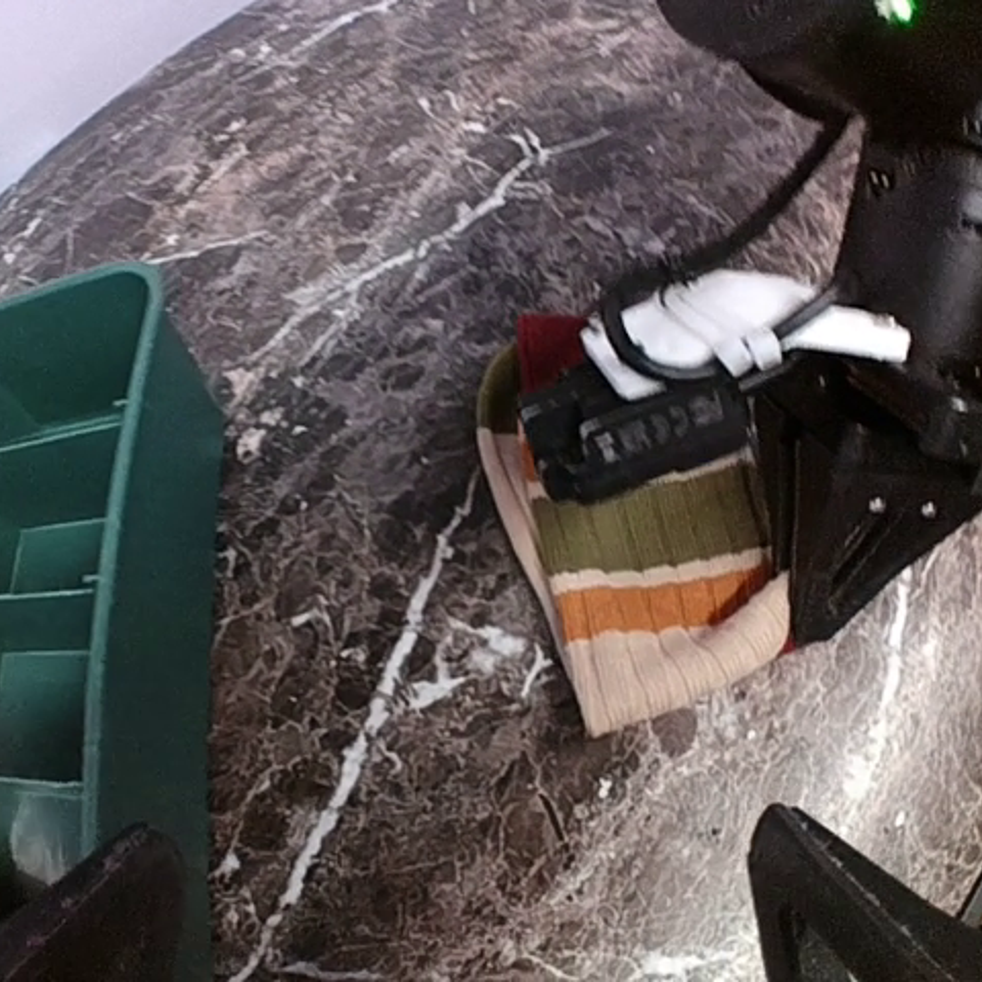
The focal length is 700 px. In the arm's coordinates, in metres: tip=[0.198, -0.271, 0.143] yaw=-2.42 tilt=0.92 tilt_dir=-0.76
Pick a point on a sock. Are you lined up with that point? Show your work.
Sock: pixel (657, 588)
Going straight down, the gripper lands at: (515, 850)
Gap right in the picture ≈ 0.052 m
Gap up in the picture ≈ 0.082 m
Picture right, in the arm's axes = (cos(yaw), sin(yaw)) = (cos(-2.42), sin(-2.42)) = (-0.751, -0.661)
Picture up, in the arm's axes = (-sin(yaw), cos(yaw)) = (0.661, -0.751)
Move = gap right × picture right + gap up × picture up = 0.052 × (-0.751, -0.661) + 0.082 × (0.661, -0.751) = (0.015, -0.096) m
New position = tip + move = (0.198, -0.271) + (0.015, -0.096) = (0.213, -0.367) m
Length of the move = √(0.015² + (-0.096)²) = 0.097 m
Lined up (within 0.02 m)? 0.097 ≥ 0.02, so no
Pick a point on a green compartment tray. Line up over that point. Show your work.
Green compartment tray: pixel (15, 459)
Going straight down, the gripper lands at: (515, 850)
Gap right in the picture ≈ -0.178 m
Gap up in the picture ≈ 0.127 m
Picture right, in the arm's axes = (cos(yaw), sin(yaw)) = (cos(-2.42), sin(-2.42)) = (-0.751, -0.661)
Picture up, in the arm's axes = (-sin(yaw), cos(yaw)) = (0.661, -0.751)
Move = gap right × picture right + gap up × picture up = -0.178 × (-0.751, -0.661) + 0.127 × (0.661, -0.751) = (0.218, 0.022) m
New position = tip + move = (0.198, -0.271) + (0.218, 0.022) = (0.416, -0.249) m
Length of the move = √(0.218² + 0.022²) = 0.219 m
Lined up before moving (within 0.02 m)? 0.219 ≥ 0.02, so no
